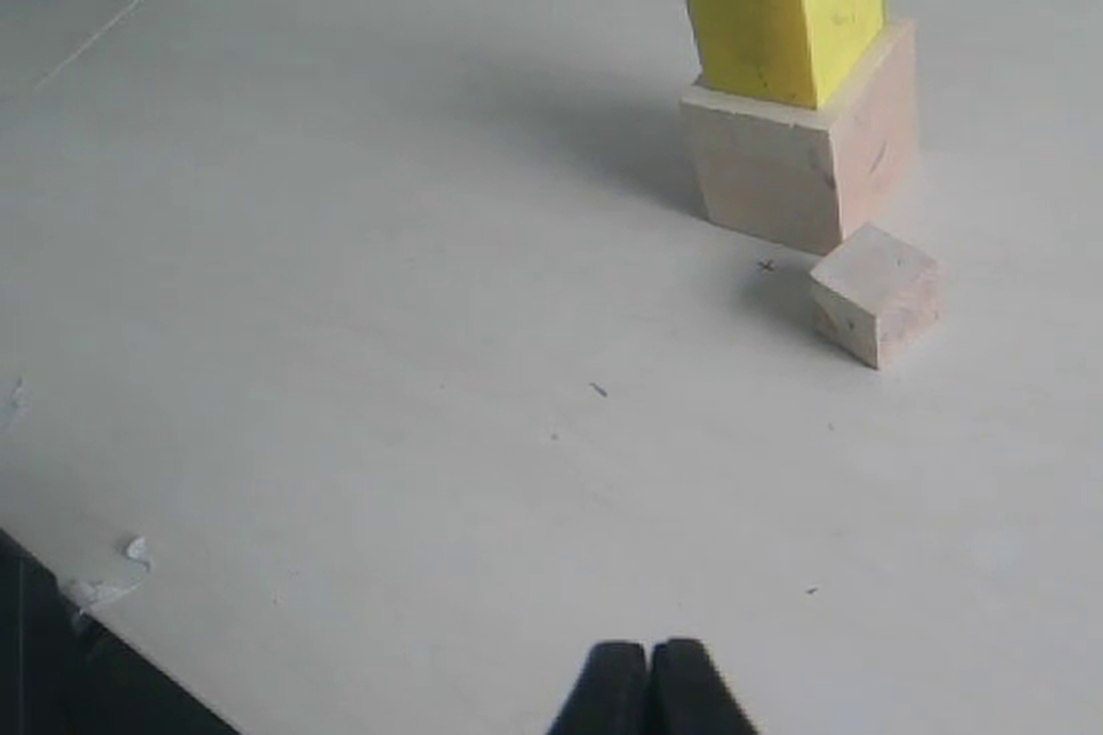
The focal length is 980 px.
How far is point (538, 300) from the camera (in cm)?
53.0
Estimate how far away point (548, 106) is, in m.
0.62
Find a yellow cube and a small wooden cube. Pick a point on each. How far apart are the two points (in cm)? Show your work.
Yellow cube: at (784, 50), depth ~ 41.7 cm
Small wooden cube: at (876, 284), depth ~ 42.2 cm
Offset across the image ~ 10.5 cm
Depth offset = 42.2 - 41.7 = 0.5 cm
Straight-line distance = sqrt(offset across the image**2 + depth offset**2) = sqrt(10.5**2 + 0.5**2) = 10.5 cm
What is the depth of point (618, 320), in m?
0.51
